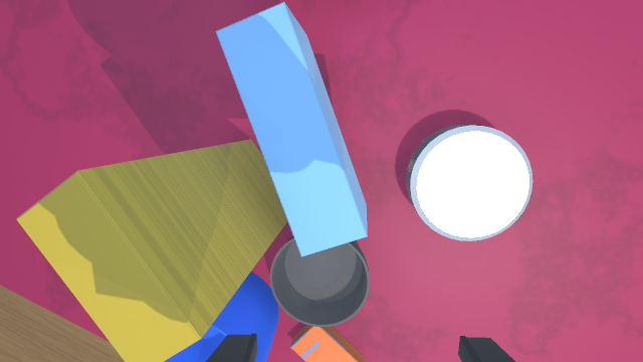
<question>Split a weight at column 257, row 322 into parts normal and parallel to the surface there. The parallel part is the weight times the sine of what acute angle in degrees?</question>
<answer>88</answer>
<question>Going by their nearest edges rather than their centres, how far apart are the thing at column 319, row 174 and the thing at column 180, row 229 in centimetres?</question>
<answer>1.2</answer>
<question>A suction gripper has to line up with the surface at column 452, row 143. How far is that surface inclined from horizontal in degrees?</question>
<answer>1</answer>
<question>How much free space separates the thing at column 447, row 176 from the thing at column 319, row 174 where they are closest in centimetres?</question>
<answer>3.5</answer>
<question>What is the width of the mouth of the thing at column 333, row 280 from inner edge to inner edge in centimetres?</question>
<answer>7.5</answer>
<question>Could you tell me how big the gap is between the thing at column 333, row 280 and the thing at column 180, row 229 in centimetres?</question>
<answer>1.5</answer>
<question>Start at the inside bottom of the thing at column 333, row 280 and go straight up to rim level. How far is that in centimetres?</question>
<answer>2.9</answer>
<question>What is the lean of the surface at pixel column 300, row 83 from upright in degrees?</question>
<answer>90</answer>
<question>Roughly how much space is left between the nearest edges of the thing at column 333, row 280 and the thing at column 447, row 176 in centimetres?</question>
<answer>5.3</answer>
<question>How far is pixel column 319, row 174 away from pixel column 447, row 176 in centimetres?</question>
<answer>10.0</answer>
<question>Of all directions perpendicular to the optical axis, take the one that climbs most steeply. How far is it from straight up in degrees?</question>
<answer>78</answer>
